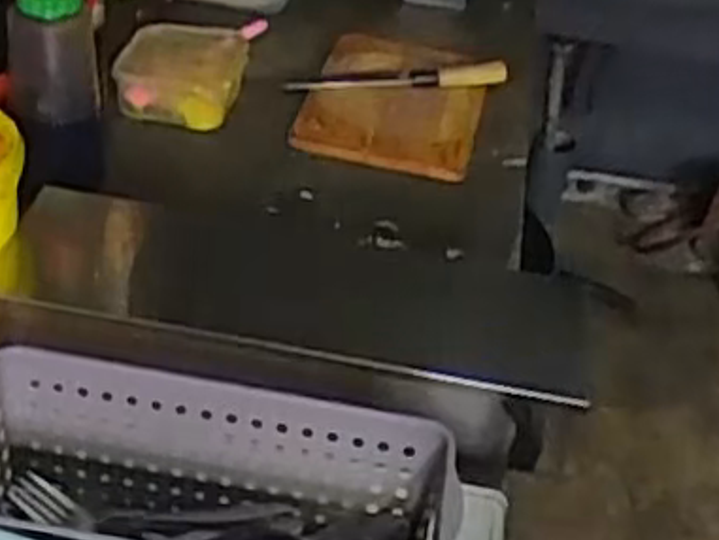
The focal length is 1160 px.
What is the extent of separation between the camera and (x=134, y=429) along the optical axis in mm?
703

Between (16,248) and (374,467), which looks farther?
(16,248)

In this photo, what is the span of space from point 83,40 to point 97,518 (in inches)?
22.30

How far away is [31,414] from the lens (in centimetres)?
70.5

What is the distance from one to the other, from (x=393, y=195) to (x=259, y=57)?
0.345m

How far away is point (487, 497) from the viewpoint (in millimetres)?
797

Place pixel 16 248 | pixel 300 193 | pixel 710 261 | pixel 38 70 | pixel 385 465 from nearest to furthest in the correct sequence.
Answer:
pixel 385 465
pixel 16 248
pixel 38 70
pixel 300 193
pixel 710 261

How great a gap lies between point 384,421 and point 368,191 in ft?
1.956

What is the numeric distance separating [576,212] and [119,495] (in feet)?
7.452

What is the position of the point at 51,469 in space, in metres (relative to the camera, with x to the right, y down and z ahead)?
(-0.193, 0.125, 0.723)

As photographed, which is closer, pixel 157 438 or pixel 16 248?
pixel 157 438

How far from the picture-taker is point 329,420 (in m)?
0.685

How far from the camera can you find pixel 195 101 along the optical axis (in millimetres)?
1328

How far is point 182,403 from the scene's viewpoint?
0.691m

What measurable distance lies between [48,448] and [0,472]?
3.5cm

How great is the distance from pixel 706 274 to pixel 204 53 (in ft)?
5.696

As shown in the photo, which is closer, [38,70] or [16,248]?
[16,248]

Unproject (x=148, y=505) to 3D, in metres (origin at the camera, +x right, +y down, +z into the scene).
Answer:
(-0.132, 0.146, 0.719)

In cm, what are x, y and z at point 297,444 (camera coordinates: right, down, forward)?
(-3.7, 10.4, 69.1)

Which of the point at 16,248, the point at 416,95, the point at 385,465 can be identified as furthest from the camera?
the point at 416,95

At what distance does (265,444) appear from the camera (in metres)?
0.692

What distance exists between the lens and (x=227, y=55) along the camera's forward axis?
136.6cm

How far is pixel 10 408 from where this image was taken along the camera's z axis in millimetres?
705
